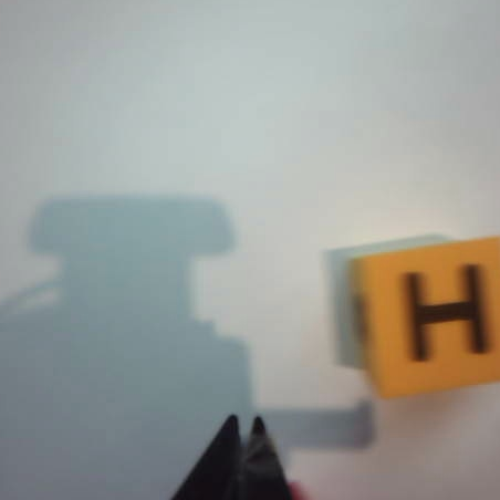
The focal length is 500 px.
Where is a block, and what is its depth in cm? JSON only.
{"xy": [434, 303], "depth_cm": 17.3}
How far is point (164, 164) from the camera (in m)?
0.230
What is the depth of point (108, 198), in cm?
23.0
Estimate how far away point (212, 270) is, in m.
0.226
